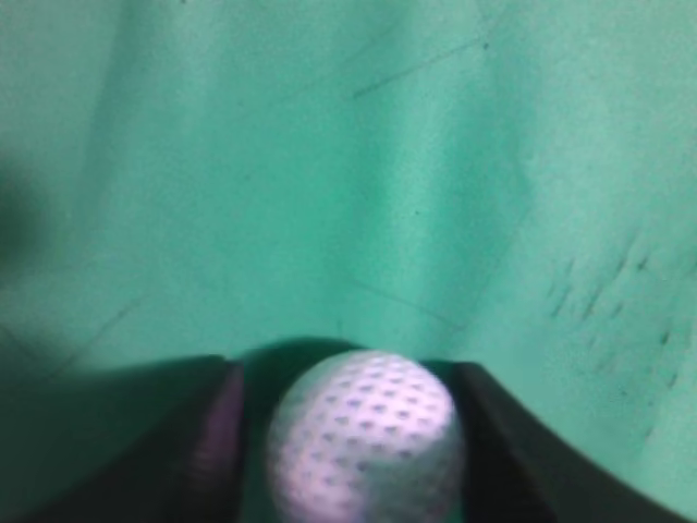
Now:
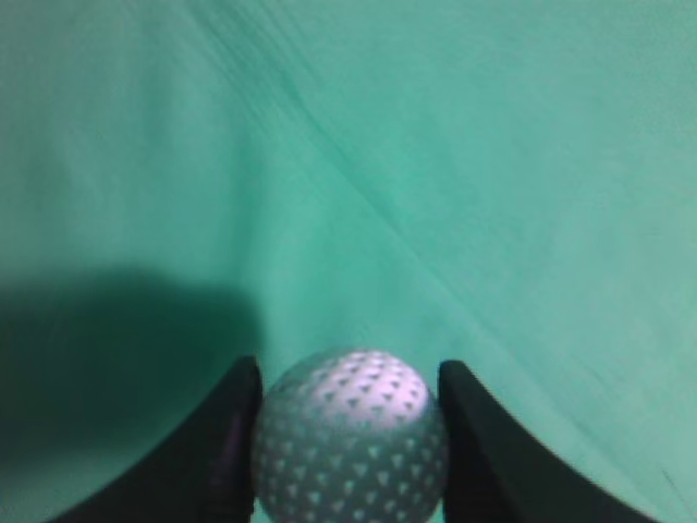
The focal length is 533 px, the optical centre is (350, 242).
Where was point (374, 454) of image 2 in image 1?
moved
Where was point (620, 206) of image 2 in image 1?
out of view
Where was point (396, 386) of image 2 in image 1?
moved
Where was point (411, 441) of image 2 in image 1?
moved
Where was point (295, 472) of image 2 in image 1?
moved
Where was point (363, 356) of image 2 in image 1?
moved
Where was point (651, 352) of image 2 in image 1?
out of view
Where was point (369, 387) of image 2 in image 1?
moved
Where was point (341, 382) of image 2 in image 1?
moved
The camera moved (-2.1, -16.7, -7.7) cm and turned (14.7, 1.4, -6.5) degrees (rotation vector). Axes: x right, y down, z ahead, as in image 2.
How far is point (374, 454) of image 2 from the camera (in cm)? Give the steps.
Match in image 1: it moved, so can't triangulate
Depth ≈ 9.3 cm
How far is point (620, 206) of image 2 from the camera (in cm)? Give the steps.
Match in image 1: out of view, so can't triangulate
Depth ≈ 21.2 cm
